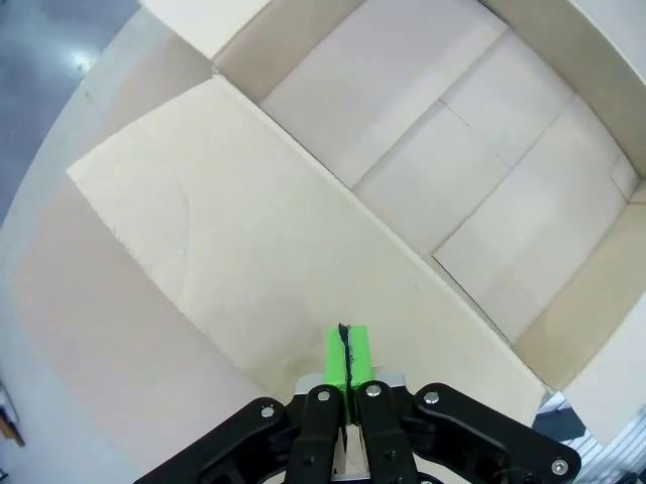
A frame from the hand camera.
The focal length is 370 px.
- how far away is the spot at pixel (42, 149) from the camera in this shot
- 38.6 cm
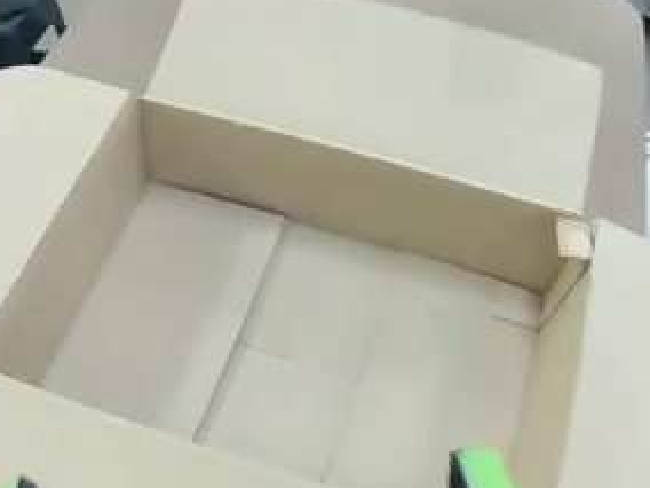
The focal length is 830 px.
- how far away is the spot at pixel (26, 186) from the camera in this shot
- 54.3 cm
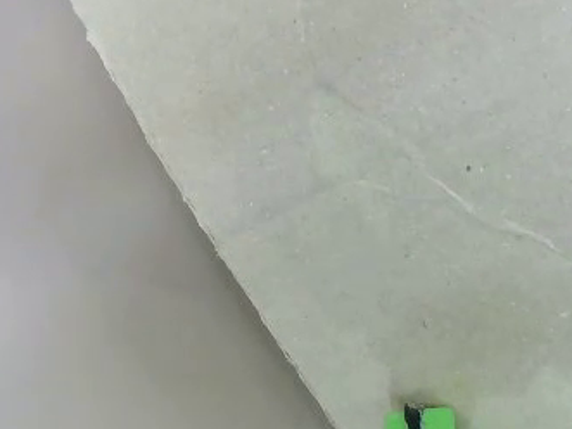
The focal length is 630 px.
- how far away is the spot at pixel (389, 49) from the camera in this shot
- 11.7 cm
